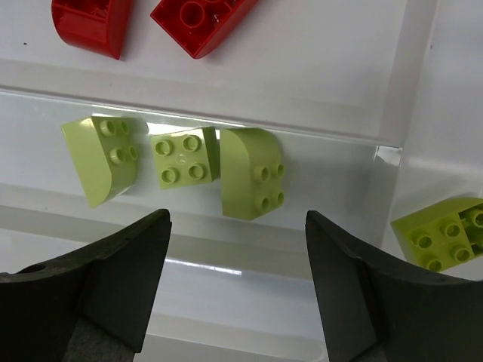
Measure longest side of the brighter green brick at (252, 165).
Around 0.051 m
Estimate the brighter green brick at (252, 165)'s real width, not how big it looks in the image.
Around 0.036 m
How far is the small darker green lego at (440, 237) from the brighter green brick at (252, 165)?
Around 0.114 m
